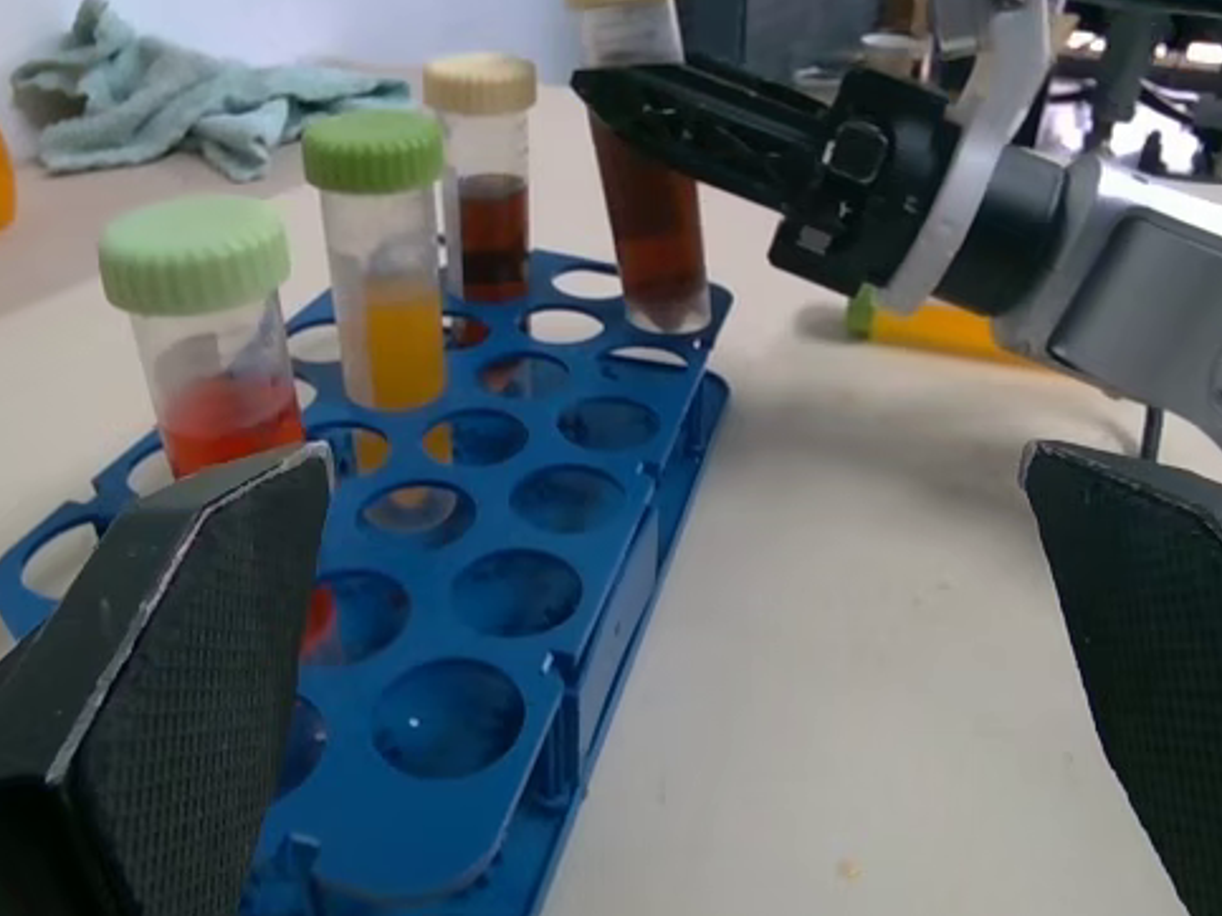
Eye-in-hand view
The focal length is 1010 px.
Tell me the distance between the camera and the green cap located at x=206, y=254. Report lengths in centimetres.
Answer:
18.0 cm.
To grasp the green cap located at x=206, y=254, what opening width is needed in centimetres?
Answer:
3.3 cm.
